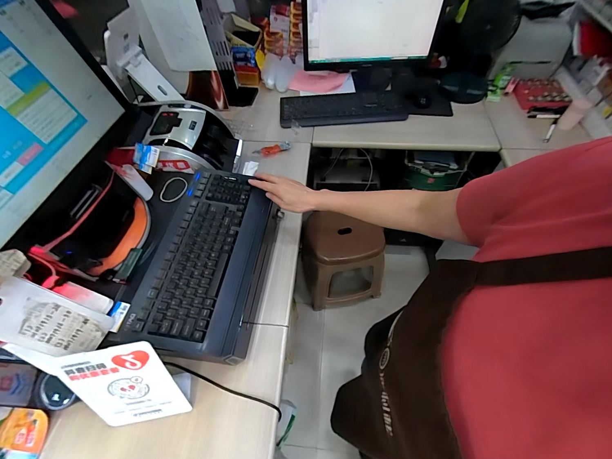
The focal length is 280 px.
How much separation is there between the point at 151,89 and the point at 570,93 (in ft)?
4.474

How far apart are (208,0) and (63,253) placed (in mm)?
894

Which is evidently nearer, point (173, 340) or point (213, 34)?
point (173, 340)

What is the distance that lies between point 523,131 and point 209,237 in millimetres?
1024

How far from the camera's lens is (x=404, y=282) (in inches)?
59.60

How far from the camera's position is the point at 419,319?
1.004 ft

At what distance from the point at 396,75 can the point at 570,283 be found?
108.6cm

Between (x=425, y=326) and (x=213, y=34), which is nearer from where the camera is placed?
(x=425, y=326)

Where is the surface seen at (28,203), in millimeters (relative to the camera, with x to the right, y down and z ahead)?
(-387, -37, 392)

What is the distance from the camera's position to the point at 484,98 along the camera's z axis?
3.324 feet

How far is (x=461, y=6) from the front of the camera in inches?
39.60

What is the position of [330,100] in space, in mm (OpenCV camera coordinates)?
(89, -471, 1024)

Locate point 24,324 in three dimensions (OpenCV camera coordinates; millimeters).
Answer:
(-411, 138, 410)

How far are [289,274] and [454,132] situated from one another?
0.720 meters

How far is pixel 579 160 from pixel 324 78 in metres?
1.080

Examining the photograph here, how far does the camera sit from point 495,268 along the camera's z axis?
0.815 feet

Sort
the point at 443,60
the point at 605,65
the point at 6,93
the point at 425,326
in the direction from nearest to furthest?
the point at 425,326, the point at 6,93, the point at 605,65, the point at 443,60

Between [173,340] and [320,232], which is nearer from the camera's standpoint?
[173,340]

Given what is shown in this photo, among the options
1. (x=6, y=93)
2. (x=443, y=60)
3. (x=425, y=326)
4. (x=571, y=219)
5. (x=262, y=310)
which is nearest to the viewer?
(x=571, y=219)

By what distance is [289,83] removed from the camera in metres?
1.133

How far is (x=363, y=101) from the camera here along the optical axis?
100.4cm

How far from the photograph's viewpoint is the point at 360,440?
0.548 metres

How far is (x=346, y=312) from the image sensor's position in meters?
1.466
